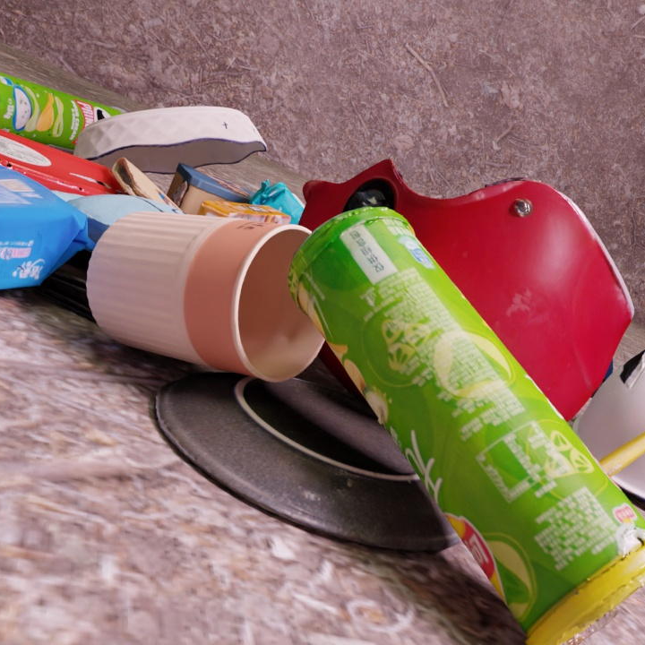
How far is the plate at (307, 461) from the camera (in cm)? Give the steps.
Edges: (154, 411), (457, 537)
Physical size ≈ 17.4 cm
Apparent size = √((457 − 154)² + (537 − 411)²) = 328 px
Focal length ≈ 820 px
Distance from the camera = focal length × physical size ÷ apparent size = 820 × 17.4 ÷ 328 = 43.5 cm
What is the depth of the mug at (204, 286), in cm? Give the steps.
Edges: (88, 304), (318, 330)
Physical size ≈ 12.9 cm
Apparent size = √((318 − 88)² + (330 − 304)²) = 231 px
Distance from the camera = focal length × physical size ÷ apparent size = 820 × 12.9 ÷ 231 = 45.8 cm
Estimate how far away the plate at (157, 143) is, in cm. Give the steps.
Edges: (73, 153), (263, 137)
Physical size ≈ 20.9 cm
Apparent size = √((263 − 73)² + (153 − 137)²) = 191 px
Distance from the camera = focal length × physical size ÷ apparent size = 820 × 20.9 ÷ 191 = 89.7 cm
